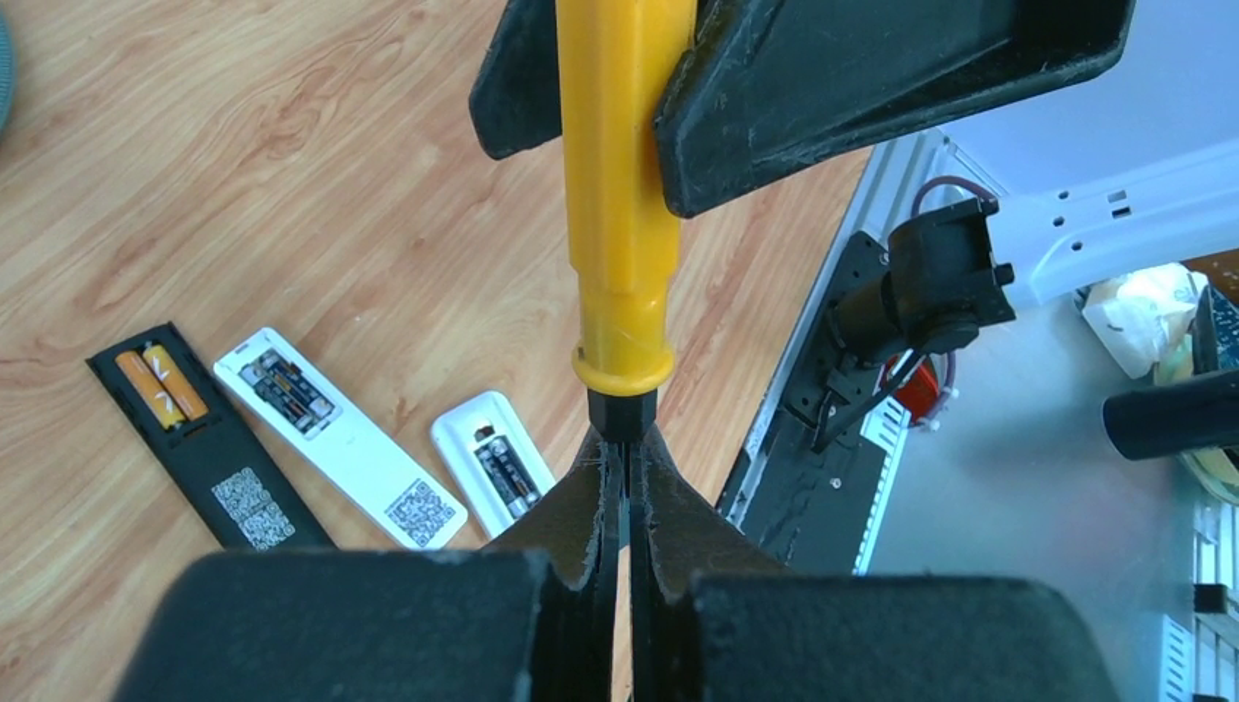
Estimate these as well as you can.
Tell me the distance from the viewpoint to the printed QR label near (420, 512).
=> 33.5 cm
How about the printed QR label near (420, 512), does it exceed 4 cm across? Yes or no?
=> No
